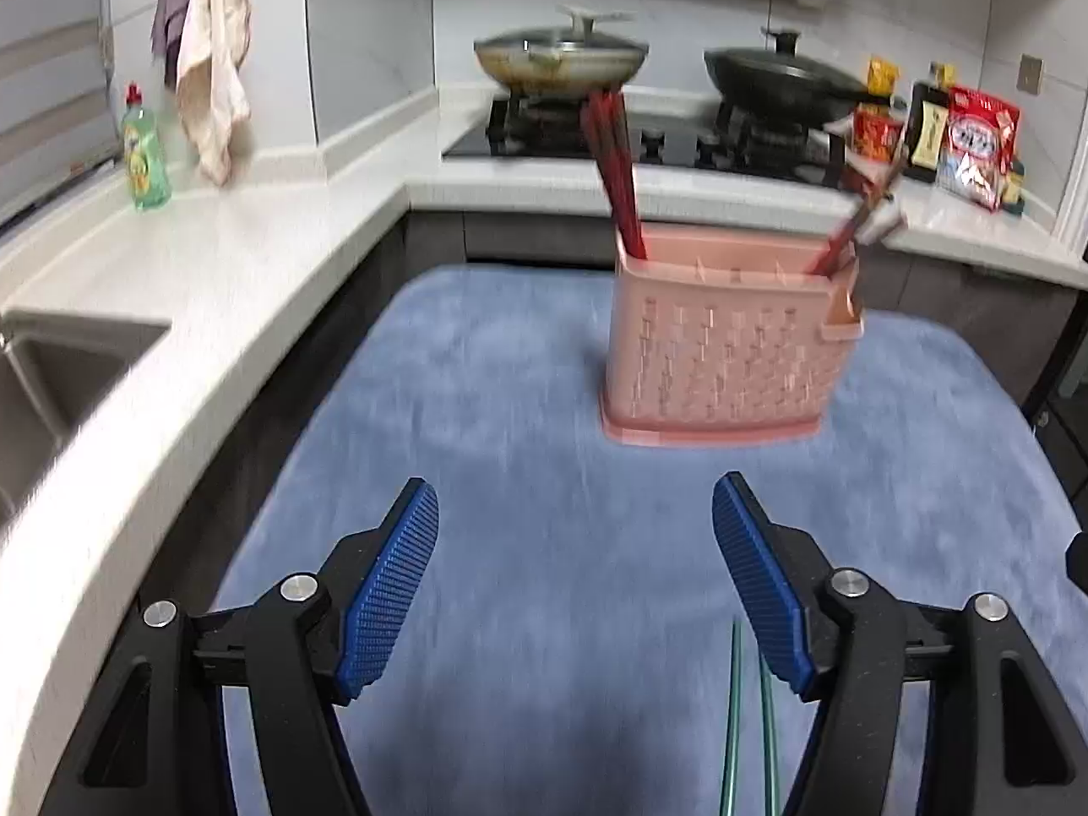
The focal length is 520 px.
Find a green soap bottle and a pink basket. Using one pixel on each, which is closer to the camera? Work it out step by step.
Green soap bottle: pixel (145, 160), depth: about 61.1 cm
Pink basket: pixel (731, 347), depth: about 33.2 cm
Compare the depths: 33.2 < 61.1
Closer to the camera: pink basket
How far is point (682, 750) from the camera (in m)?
0.201
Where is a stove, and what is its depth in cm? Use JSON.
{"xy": [525, 129], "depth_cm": 86.2}
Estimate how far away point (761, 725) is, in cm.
21.0
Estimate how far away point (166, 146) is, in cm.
64.0
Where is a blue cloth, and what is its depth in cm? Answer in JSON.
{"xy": [539, 736], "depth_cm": 20.8}
